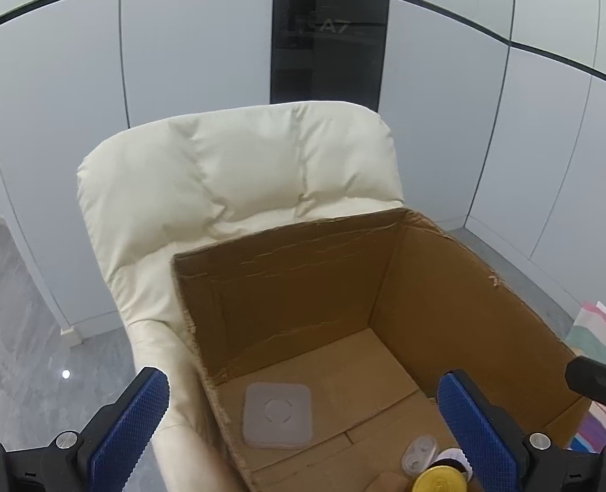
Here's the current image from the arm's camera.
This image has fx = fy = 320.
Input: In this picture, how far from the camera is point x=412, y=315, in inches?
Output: In this image, the depth of point x=412, y=315 is roughly 15.6 in.
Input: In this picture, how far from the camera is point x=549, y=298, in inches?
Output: In this image, the depth of point x=549, y=298 is roughly 45.8 in.
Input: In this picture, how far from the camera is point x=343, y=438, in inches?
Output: In this image, the depth of point x=343, y=438 is roughly 13.2 in.
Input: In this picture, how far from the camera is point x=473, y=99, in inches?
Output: In this image, the depth of point x=473, y=99 is roughly 44.4 in.
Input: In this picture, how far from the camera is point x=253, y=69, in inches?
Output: In this image, the depth of point x=253, y=69 is roughly 28.9 in.
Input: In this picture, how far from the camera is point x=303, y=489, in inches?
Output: In this image, the depth of point x=303, y=489 is roughly 11.0 in.
